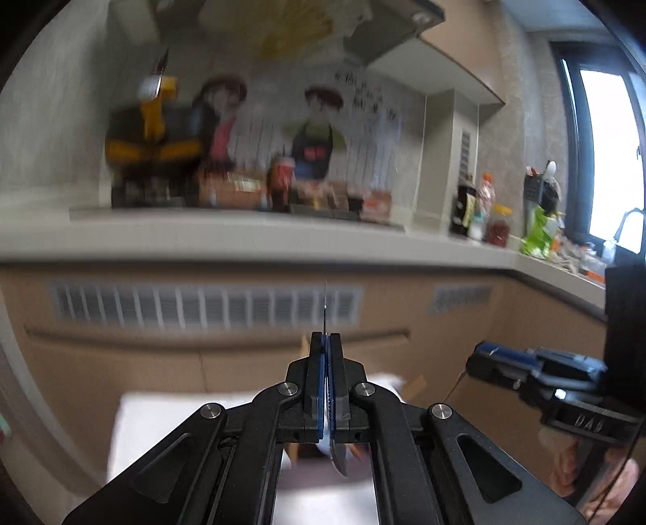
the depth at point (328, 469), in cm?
22.7 centimetres
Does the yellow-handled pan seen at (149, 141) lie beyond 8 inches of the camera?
yes
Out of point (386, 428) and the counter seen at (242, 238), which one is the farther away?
the counter seen at (242, 238)
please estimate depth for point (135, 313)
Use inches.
12.1 inches
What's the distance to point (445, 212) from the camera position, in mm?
955 millimetres
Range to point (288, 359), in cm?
44.1 centimetres
